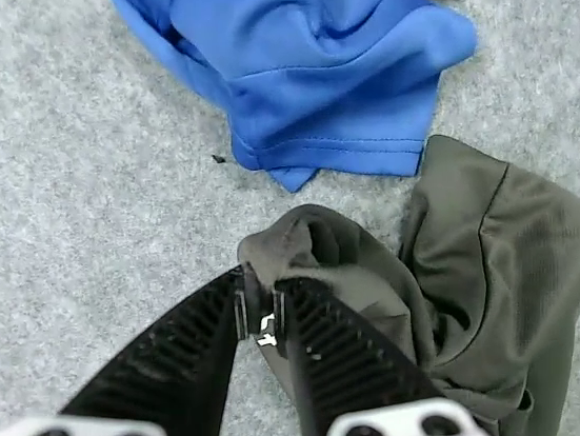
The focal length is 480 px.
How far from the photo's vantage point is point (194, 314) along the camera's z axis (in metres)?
0.11

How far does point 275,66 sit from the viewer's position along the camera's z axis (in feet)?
0.65

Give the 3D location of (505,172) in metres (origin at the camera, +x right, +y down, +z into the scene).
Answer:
(0.107, -0.023, 0.239)

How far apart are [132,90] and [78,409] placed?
0.609 feet

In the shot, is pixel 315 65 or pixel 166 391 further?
pixel 315 65

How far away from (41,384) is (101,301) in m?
0.06

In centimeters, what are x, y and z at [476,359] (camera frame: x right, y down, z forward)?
(8.5, 6.4, 22.3)

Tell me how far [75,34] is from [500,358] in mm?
252

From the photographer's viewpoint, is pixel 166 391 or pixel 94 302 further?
pixel 94 302

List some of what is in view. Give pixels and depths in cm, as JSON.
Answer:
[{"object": "crumpled blue shirt", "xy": [306, 48], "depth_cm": 19.2}]

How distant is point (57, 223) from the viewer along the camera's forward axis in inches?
9.55

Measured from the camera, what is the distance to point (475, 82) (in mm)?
242

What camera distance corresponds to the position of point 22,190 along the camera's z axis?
240 millimetres

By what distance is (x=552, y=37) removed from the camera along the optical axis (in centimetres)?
24.1

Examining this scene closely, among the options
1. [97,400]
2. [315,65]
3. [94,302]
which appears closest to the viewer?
[97,400]

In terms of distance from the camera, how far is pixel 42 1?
22.7 cm

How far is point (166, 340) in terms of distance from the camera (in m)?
0.10
